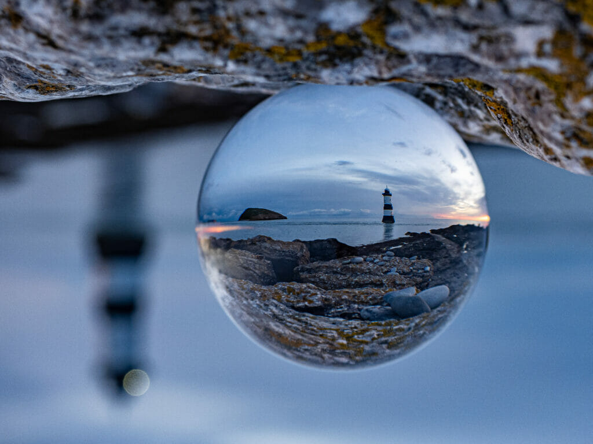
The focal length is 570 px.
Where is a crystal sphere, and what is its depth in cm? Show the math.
Position in the image: (341, 225)
Endpoints: (198, 237), (486, 211)
Apparent size = √((486 − 198)² + (237 − 211)²) = 289 px
Real size ≈ 8.0 cm
Depth = focal length × real size ÷ apparent size = 570 × 8.0 ÷ 289 = 15.8 cm
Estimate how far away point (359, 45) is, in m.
0.127
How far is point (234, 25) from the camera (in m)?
0.123
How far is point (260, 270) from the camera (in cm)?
16.1
